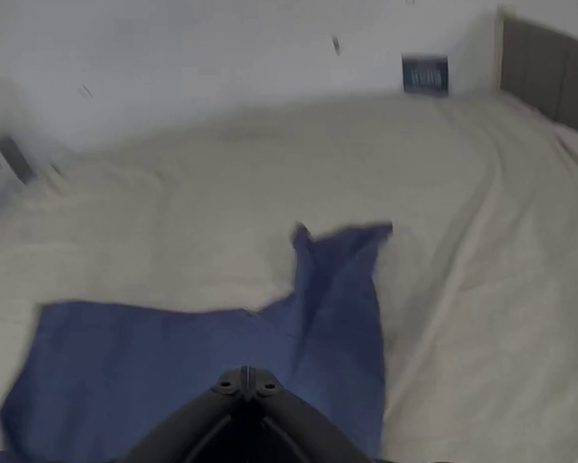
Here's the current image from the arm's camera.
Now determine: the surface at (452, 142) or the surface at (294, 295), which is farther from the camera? The surface at (452, 142) sits farther back.
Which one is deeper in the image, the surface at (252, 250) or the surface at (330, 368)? My answer is the surface at (252, 250).
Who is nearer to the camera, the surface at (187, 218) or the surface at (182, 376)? The surface at (182, 376) is the nearer one.
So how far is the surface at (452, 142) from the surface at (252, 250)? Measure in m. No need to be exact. roughly 0.48 m
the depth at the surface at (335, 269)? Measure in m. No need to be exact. About 0.34 m.
